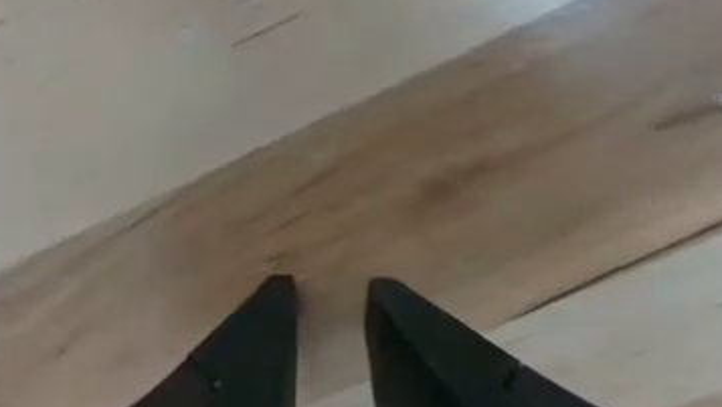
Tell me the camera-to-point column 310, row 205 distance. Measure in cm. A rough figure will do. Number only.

10

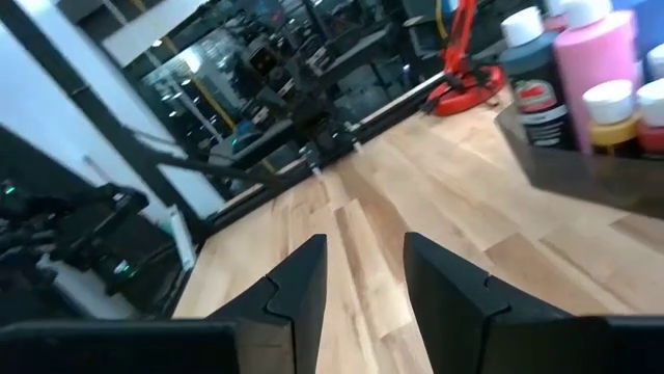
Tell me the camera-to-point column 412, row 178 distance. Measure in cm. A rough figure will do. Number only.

51

